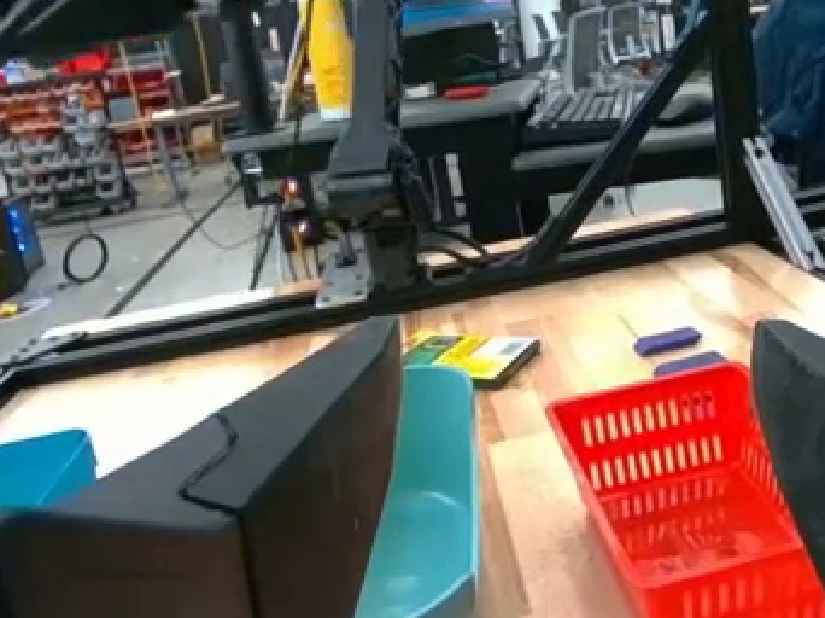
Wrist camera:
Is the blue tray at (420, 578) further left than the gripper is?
Yes
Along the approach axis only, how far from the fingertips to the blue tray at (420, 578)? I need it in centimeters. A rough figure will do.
19
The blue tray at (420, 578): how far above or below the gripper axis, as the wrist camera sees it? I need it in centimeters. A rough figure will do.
down 23
